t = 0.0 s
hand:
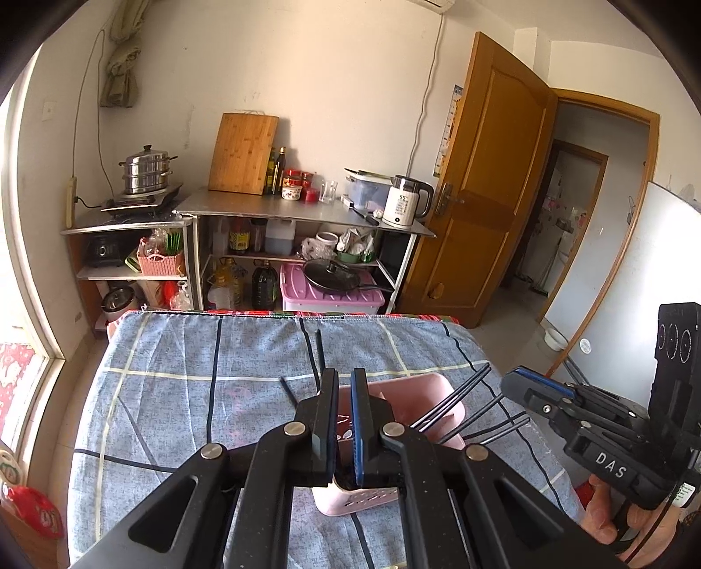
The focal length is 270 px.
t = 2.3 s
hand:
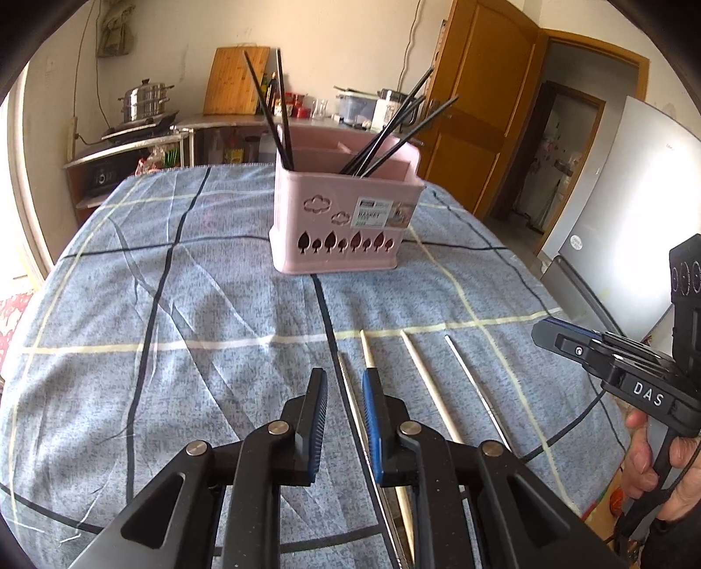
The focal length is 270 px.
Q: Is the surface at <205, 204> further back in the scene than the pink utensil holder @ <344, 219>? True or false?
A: True
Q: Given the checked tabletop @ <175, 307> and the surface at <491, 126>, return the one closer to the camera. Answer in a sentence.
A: Of the checked tabletop @ <175, 307> and the surface at <491, 126>, the camera is closer to the checked tabletop @ <175, 307>.
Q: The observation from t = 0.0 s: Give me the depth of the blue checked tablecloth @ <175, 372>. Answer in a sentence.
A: From the lens, the blue checked tablecloth @ <175, 372> is about 0.351 metres away.
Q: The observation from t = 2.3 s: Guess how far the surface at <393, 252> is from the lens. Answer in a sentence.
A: The range from the camera to the surface at <393, 252> is 0.309 metres.
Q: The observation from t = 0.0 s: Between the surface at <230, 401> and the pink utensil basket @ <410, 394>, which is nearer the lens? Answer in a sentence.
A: Comparing how far the pink utensil basket @ <410, 394> and the surface at <230, 401> are from the camera, the nearer is the pink utensil basket @ <410, 394>.
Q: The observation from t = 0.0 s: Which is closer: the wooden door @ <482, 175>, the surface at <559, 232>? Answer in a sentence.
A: Comparing how far the wooden door @ <482, 175> and the surface at <559, 232> are from the camera, the nearer is the wooden door @ <482, 175>.
